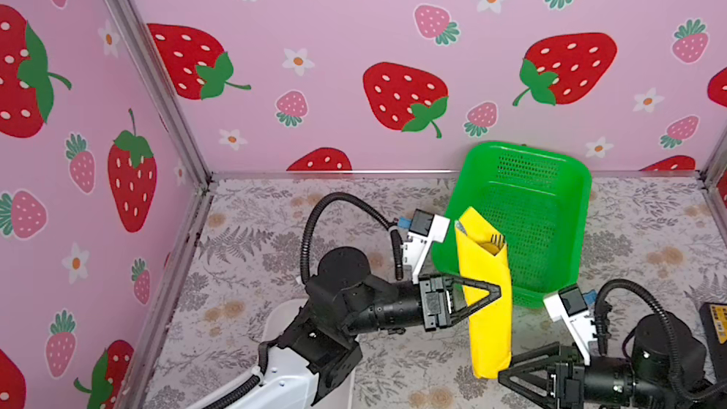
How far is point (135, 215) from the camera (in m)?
1.012
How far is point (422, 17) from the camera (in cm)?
99.4
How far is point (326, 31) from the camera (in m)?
1.008
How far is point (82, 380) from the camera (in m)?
0.849
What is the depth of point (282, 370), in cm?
55.7
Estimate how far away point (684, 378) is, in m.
0.547
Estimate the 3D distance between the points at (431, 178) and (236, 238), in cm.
45.0
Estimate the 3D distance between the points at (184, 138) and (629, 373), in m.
1.010
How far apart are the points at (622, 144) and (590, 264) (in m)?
0.321
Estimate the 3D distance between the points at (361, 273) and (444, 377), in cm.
41.6
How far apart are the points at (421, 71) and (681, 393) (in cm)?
76.1
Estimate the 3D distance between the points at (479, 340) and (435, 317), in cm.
8.4
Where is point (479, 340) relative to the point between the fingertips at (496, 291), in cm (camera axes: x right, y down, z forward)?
-2.1, 6.0, -0.8
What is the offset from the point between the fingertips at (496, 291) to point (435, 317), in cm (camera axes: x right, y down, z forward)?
-7.7, 2.3, -5.8
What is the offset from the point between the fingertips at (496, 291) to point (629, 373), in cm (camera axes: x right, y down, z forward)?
15.0, 9.0, -4.9
